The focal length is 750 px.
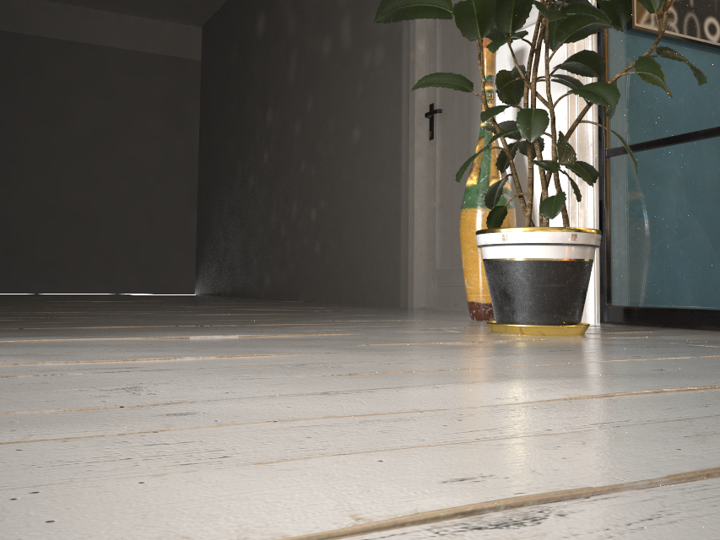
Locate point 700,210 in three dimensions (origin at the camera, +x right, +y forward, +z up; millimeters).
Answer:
(1111, 2440, 195)

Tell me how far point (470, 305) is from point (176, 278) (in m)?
5.83

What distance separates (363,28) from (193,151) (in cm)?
393

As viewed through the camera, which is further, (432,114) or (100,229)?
(100,229)

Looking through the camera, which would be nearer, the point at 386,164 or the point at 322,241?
the point at 386,164

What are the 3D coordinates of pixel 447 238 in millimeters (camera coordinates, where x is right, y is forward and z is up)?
(483, 4109, 175)

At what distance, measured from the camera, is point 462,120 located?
4.00 meters

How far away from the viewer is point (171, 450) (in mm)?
599

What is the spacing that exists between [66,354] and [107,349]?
4.9 inches

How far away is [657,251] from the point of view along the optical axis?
2589 millimetres

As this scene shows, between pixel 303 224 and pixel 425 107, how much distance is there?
1.62 metres

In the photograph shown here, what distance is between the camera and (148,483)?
1.63 feet

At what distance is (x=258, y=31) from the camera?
21.5 feet

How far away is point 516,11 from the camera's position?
2189 millimetres

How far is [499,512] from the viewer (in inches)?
17.8

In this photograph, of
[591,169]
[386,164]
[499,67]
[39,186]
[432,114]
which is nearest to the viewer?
[591,169]

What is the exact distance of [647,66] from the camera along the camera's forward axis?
6.62ft

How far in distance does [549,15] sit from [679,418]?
1507mm

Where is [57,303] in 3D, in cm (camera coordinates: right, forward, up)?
(-176, 436, -19)

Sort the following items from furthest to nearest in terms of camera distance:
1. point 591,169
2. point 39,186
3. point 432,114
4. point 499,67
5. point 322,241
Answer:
1. point 39,186
2. point 322,241
3. point 432,114
4. point 499,67
5. point 591,169

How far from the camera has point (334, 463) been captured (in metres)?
0.55

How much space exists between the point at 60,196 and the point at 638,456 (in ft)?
25.5

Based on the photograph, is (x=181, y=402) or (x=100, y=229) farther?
(x=100, y=229)
